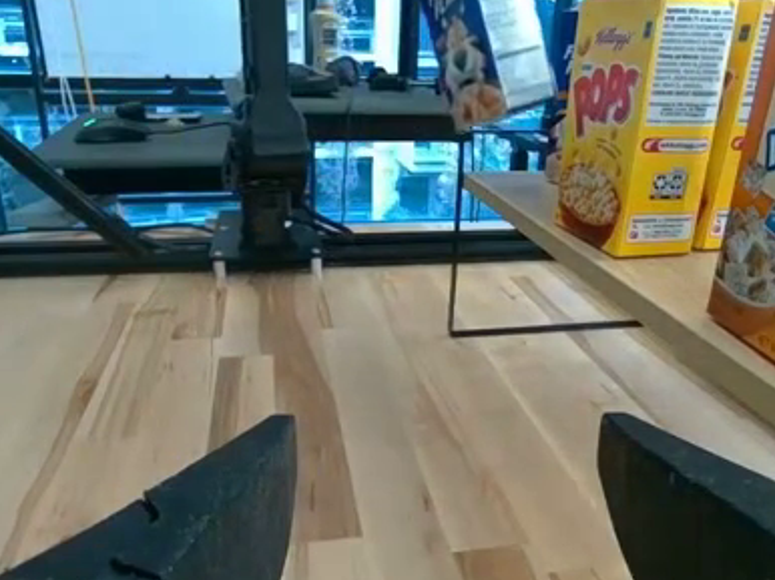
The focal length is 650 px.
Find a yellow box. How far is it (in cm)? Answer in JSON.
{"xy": [655, 27], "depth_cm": 28.2}
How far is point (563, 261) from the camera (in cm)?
35.7
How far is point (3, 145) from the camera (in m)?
0.653
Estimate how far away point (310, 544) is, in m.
0.343
